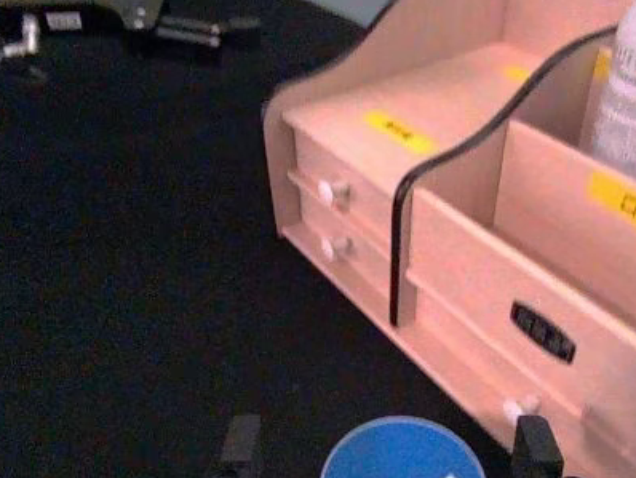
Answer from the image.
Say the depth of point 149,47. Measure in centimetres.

36.9 cm

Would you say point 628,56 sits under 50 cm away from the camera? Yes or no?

Yes

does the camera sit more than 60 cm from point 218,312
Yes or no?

No

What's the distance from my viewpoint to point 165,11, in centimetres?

37.4 cm

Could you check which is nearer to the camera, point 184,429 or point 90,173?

Point 184,429

